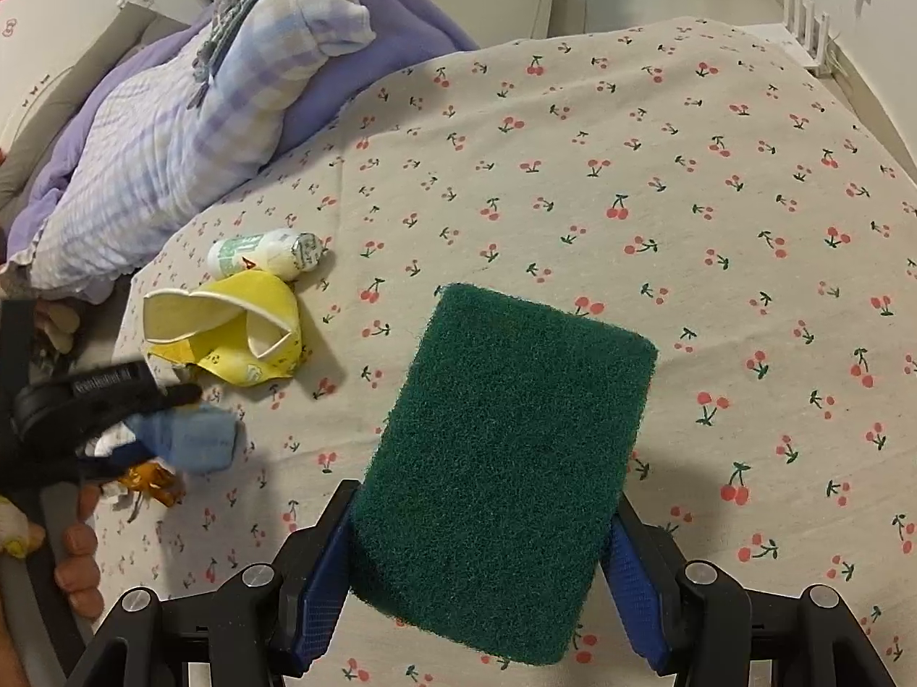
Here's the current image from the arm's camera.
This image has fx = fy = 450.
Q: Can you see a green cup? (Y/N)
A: N
